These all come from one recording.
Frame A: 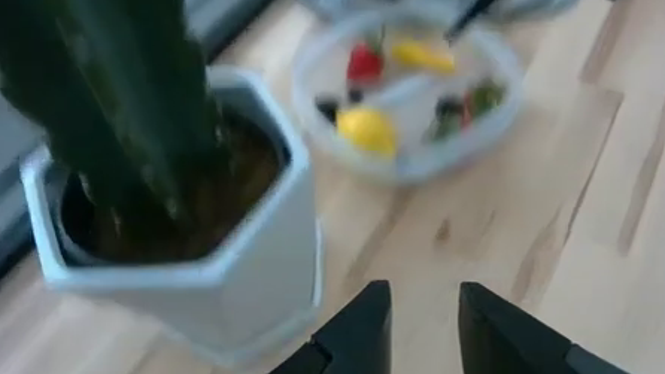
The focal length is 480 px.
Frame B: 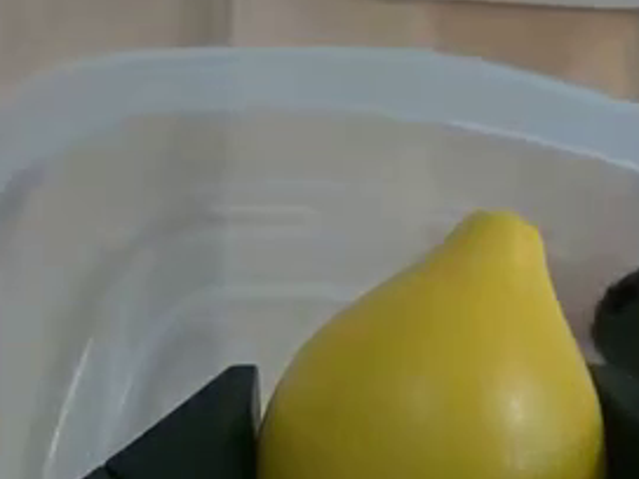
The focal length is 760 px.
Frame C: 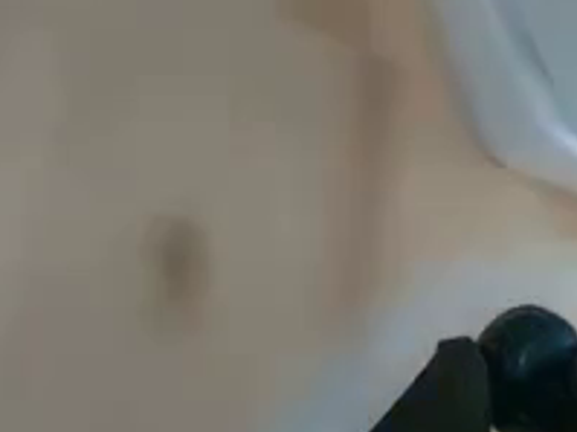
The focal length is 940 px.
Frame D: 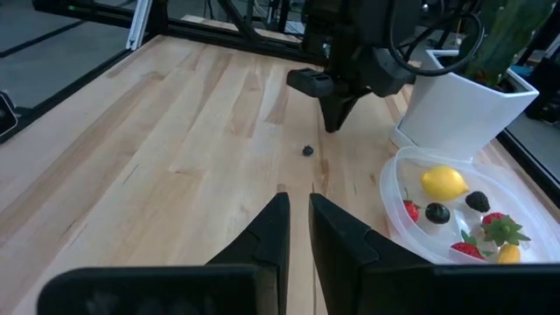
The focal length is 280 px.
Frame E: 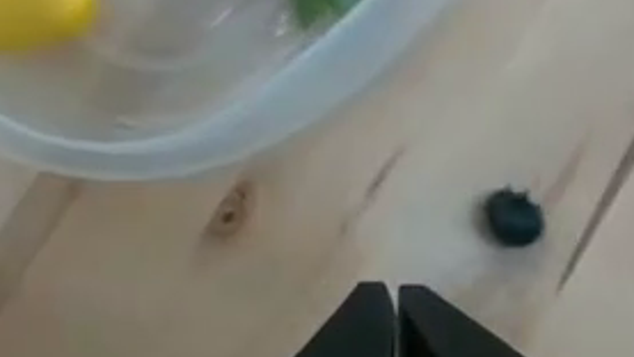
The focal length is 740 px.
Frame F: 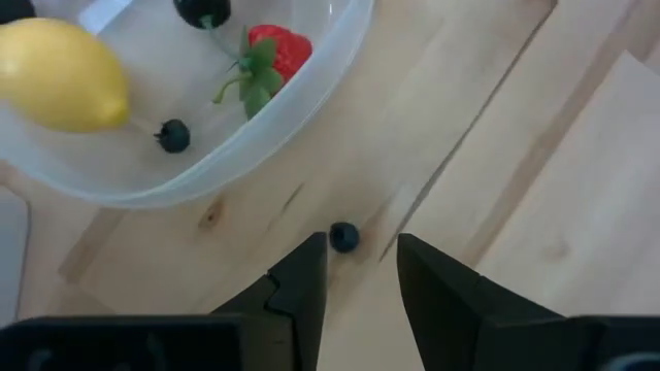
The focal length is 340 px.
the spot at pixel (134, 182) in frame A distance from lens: 8.6 inches
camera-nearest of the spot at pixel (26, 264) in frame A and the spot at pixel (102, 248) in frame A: the spot at pixel (102, 248) in frame A
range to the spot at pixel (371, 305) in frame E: 3.8 inches
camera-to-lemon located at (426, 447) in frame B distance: 3.2 inches
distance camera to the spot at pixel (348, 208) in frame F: 7.9 inches
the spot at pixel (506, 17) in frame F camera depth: 8.0 inches
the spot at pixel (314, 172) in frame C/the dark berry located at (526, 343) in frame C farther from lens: the spot at pixel (314, 172) in frame C
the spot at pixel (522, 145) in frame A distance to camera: 16.7 inches
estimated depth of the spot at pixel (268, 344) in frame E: 8.3 inches
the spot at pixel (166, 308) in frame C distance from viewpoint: 7.7 inches
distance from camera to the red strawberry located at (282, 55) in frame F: 6.3 inches
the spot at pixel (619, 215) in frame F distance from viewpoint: 8.4 inches
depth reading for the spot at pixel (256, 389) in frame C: 7.7 inches
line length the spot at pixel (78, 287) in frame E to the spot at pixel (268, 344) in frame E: 2.2 inches
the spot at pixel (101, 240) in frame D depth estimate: 10.1 inches
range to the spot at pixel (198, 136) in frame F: 7.3 inches
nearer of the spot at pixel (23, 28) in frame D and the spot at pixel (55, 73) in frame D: the spot at pixel (55, 73) in frame D
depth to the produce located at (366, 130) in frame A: 15.5 inches
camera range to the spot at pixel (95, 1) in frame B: 6.7 inches
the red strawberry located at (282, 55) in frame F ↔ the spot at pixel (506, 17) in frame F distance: 5.7 inches
